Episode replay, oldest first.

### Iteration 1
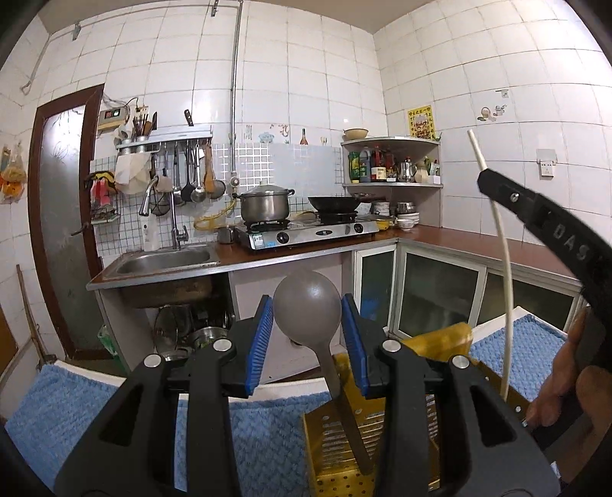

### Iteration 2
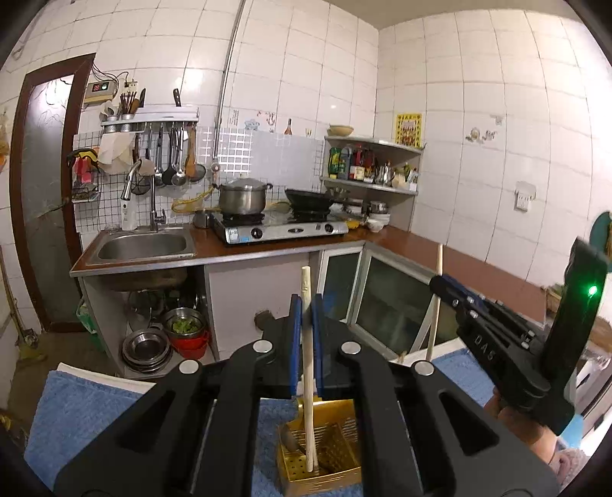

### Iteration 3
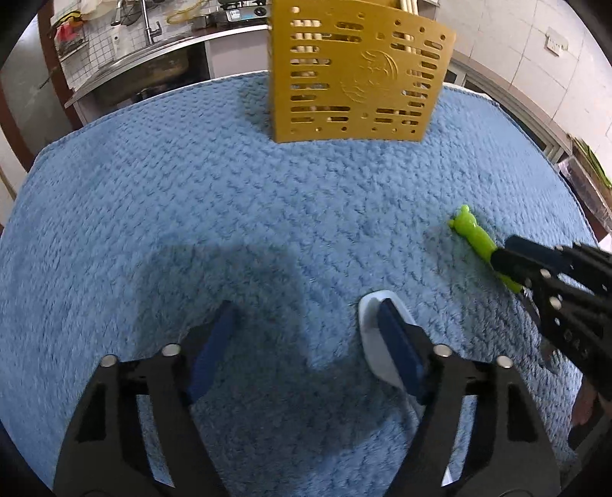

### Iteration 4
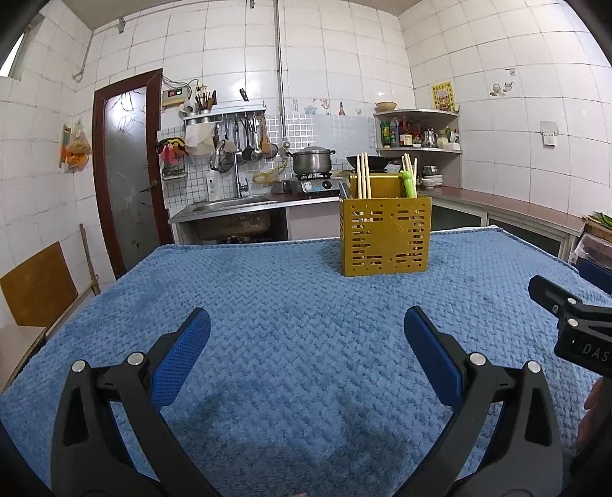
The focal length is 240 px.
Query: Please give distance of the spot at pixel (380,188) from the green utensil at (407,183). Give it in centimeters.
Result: 5.2
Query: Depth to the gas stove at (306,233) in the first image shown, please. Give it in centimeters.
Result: 108.5
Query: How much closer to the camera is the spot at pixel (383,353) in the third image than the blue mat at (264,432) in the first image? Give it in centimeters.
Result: 10.0
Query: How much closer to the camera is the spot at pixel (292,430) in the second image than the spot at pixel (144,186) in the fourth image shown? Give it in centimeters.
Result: 124.7
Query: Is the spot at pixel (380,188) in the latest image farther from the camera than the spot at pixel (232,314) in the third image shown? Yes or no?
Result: Yes
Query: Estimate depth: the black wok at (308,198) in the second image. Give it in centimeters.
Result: 132.2
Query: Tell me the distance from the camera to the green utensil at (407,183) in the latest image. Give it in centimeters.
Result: 39.7
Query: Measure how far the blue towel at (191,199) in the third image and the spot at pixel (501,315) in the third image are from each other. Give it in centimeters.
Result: 24.4
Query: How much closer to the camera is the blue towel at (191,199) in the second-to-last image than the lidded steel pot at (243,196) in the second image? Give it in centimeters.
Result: 94.8
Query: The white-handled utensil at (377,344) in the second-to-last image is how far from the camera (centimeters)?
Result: 11.1
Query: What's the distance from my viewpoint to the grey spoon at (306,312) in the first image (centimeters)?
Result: 10.7
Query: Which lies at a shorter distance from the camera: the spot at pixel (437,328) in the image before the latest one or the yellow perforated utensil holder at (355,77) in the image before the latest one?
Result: spot at pixel (437,328) in the image before the latest one
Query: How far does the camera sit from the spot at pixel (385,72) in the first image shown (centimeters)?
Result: 170.8
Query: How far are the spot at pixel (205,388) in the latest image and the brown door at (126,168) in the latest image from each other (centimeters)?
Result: 188.7
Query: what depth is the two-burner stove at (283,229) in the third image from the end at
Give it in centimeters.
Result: 115.6
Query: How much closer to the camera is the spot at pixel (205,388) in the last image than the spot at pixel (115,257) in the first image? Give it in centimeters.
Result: 92.3
